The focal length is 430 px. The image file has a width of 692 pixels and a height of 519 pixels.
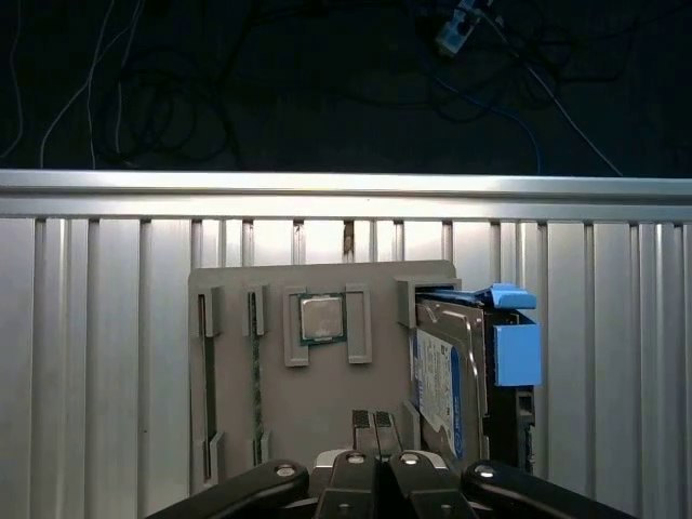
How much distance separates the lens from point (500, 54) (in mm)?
1217

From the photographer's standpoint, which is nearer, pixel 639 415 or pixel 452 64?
pixel 639 415

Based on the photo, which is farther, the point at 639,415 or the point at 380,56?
the point at 380,56

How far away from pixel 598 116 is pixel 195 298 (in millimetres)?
1335

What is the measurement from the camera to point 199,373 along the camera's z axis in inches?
12.54

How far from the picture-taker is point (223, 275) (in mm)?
328

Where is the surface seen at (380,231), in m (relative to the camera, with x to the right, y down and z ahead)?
(0.027, -0.027, 0.344)

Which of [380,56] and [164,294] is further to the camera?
[380,56]

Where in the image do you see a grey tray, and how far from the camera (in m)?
(315, 406), 0.328 m

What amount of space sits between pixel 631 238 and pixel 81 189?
17.74 inches

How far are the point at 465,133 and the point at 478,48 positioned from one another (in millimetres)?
250

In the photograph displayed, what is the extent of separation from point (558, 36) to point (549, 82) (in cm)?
13.8

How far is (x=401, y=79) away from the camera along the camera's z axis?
1.197m

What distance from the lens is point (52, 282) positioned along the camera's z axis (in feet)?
1.075

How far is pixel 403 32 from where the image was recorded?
119.6 cm

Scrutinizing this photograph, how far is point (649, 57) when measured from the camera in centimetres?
123.5

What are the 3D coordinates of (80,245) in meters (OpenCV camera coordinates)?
(-0.207, -0.015, 0.330)

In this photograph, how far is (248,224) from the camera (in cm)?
34.2
